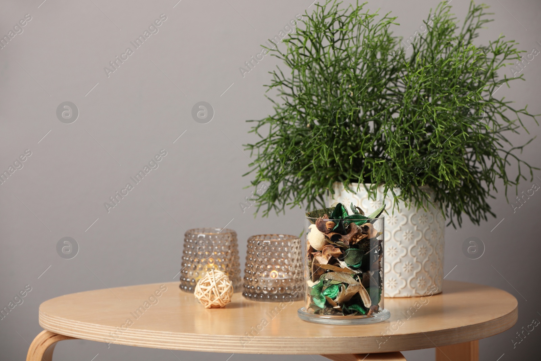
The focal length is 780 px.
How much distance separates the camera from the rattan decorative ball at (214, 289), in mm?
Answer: The rattan decorative ball at (214, 289) sits about 1010 mm away.
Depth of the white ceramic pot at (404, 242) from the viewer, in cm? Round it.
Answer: Approximately 109 cm.
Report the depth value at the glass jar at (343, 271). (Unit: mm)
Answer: Close to 903 mm.
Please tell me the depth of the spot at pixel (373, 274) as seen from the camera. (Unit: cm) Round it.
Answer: Around 92 cm.
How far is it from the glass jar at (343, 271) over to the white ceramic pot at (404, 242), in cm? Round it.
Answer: It's about 21 cm.
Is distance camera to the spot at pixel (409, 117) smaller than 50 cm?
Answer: Nope
